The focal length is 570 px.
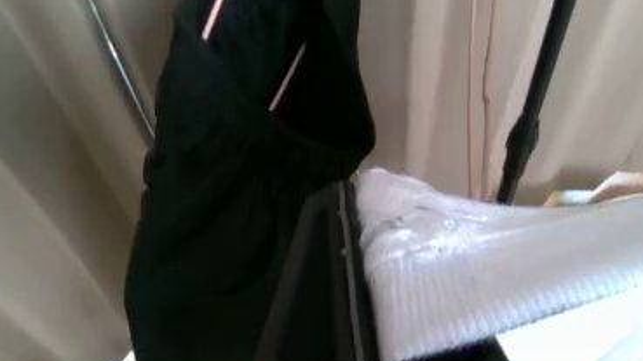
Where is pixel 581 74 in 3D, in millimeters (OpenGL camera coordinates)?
(497, 203, -1114)

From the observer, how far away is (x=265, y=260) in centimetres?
45.5

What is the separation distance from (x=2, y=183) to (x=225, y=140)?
1.936ft

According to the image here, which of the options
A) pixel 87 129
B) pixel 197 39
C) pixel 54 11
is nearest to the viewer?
pixel 197 39

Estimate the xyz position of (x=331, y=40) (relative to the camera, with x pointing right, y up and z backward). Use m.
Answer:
(0.010, 0.132, -0.555)

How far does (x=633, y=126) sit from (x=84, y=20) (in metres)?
1.195

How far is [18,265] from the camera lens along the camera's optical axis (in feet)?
3.288

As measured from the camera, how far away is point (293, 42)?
1.827 ft

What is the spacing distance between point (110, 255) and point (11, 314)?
26.7cm

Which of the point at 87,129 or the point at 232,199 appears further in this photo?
the point at 87,129

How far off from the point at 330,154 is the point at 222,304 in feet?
0.510

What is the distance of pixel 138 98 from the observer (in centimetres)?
77.2

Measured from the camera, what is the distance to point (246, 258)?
0.442 meters

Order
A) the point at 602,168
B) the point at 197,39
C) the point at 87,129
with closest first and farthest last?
1. the point at 197,39
2. the point at 87,129
3. the point at 602,168

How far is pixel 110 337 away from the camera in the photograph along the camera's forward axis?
50.61 inches

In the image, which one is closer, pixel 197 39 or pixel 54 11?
pixel 197 39

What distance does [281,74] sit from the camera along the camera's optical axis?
1.797ft

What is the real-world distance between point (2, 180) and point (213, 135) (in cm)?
58.1

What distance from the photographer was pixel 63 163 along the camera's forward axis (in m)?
0.859

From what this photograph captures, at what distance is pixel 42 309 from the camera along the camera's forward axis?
1122mm

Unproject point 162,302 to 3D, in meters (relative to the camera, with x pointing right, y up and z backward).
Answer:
(-0.123, -0.094, -0.436)

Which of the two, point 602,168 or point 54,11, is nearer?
point 54,11

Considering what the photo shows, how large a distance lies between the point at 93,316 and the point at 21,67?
647 mm
